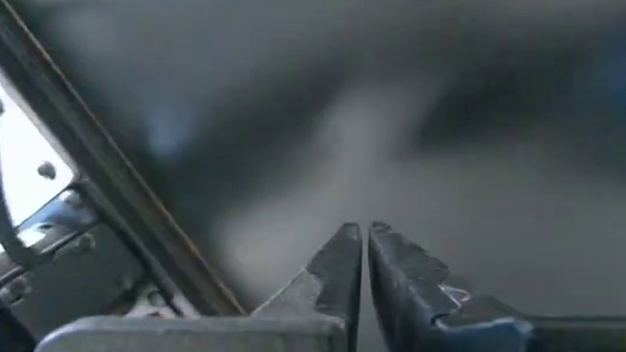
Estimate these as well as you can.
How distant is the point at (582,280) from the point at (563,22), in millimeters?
Somewhere around 90 mm.
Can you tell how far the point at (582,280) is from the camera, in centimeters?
I'd say 13.4 cm.
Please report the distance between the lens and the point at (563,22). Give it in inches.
4.1 in from the camera.
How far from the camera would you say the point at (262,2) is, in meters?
0.129 m from the camera.
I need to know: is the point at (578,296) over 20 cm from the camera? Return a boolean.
False
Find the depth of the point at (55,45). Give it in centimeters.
Somewhere near 16.6 cm.
